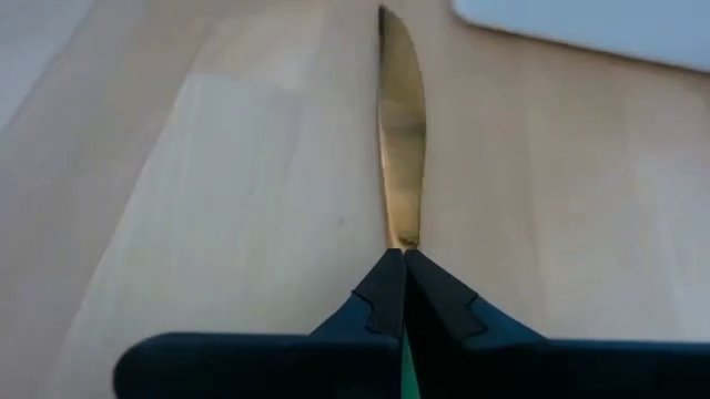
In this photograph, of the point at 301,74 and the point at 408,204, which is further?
the point at 301,74

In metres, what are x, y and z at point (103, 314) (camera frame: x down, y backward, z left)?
(0.032, -0.101, 0.073)

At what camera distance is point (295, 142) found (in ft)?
0.445

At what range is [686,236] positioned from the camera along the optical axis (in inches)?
5.61

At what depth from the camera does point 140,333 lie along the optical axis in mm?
101

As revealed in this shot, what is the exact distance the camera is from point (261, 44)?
15.4cm

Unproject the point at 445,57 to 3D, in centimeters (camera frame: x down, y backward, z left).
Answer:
(-6.9, -16.8, -4.1)

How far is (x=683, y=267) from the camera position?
0.136 m

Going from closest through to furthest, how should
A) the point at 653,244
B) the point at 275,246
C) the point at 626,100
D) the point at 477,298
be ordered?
the point at 477,298 → the point at 275,246 → the point at 653,244 → the point at 626,100

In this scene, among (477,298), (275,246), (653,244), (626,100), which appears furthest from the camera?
(626,100)

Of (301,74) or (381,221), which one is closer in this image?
(381,221)

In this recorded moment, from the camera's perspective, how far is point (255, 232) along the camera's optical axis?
11.8 cm

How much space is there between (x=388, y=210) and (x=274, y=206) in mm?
39

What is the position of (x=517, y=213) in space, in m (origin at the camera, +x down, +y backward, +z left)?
(0.004, -0.136, -0.060)

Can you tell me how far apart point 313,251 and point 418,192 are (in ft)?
0.142

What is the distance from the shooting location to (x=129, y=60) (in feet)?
0.463

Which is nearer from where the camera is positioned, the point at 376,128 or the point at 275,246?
the point at 275,246

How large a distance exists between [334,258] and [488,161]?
7.5 centimetres

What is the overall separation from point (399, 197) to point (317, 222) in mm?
30

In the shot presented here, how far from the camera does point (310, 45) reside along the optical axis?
6.23 inches

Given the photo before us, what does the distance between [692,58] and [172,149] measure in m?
0.248

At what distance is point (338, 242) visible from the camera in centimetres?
12.1

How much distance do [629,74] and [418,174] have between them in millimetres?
138
